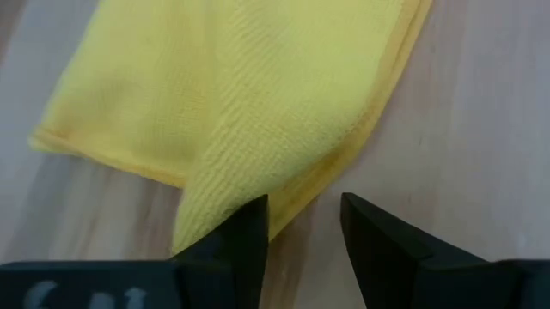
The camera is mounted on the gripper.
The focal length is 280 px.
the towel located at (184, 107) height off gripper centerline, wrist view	Up: 34 millimeters
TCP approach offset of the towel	27 millimeters
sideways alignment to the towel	Left: 52 millimeters
